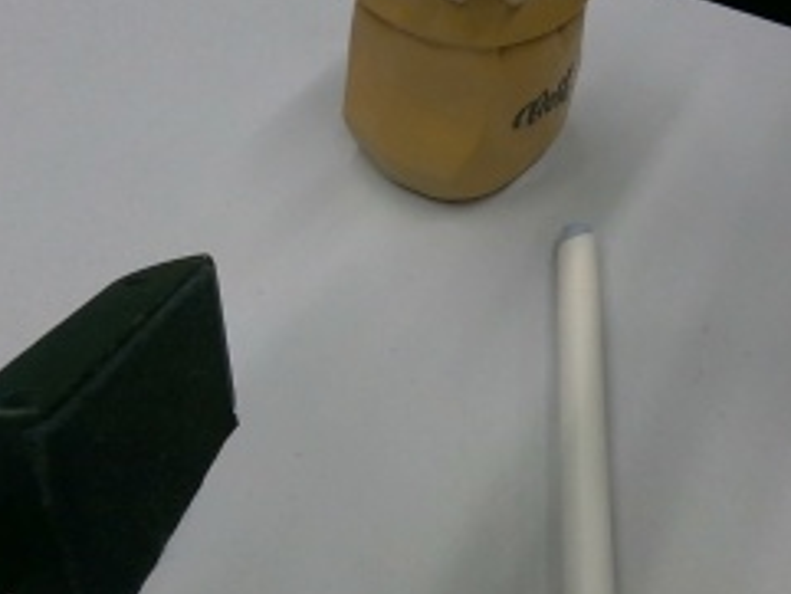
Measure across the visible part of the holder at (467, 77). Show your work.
Actual size ≈ 7.5 cm
Edge pixels: (348, 53), (580, 67)
Size in pixels = sqrt((580 - 348)^2 + (67 - 53)^2) = 232 px
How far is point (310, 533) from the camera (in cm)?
18.1
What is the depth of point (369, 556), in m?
0.178
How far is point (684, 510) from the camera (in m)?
0.188
